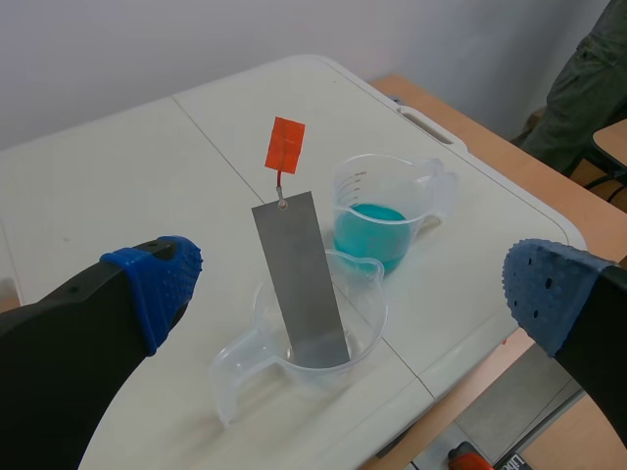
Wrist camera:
> need distance the spot at (604, 75) to the plate at (300, 279)
In mm, please. Leave out the unit.
1177
> If I'm looking through this camera, how far away is the spot at (9, 180)? In mm, please. Leave out the unit.
443
> What's nearer the camera in this picture, the spot at (604, 75) or the spot at (419, 396)?
spot at (419, 396)
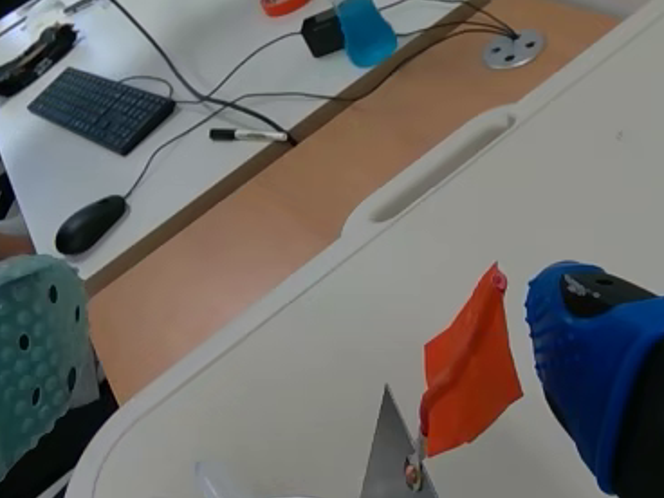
> need distance the white desk at (201, 40) to the spot at (190, 60)
In mm, please. Leave out the unit.
59
> If I'm looking through this camera, how far away is the white desk at (201, 40)? In mm, please. Leave out the unit.
1187
> What's nearer the camera in this picture, the spot at (300, 175) or the spot at (138, 55)?
spot at (300, 175)
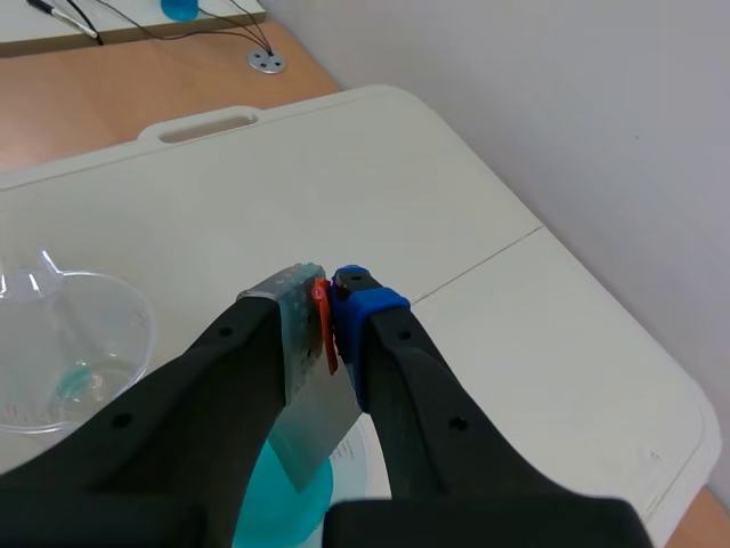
> need distance the spot at (408, 22) to the orange handle at (325, 332)
In mm, please. Leave out the unit.
702
> If I'm looking through this camera, how far away is the orange handle at (325, 332)? In mm, please. Leave out the unit.
127
> What's nearer the camera in this picture, the spot at (404, 123) or the spot at (41, 435)?
spot at (41, 435)
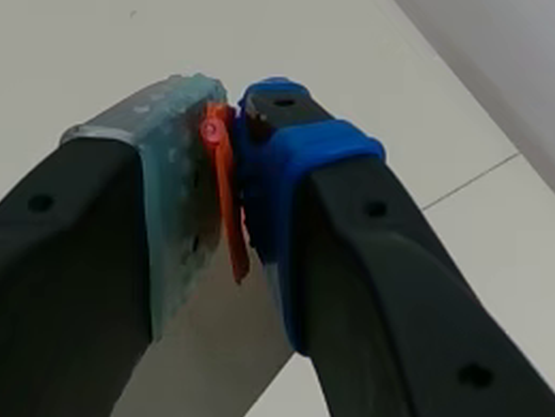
> need distance the spot at (62, 264) to the spot at (270, 20)
In mm, please. Leave out the unit.
493
> If I'm looking through this camera, how far away is the spot at (5, 52)? In mm, please. Leave out the unit.
474
> What's nearer the camera in this picture, the spot at (327, 155) or the spot at (270, 20)?
spot at (327, 155)
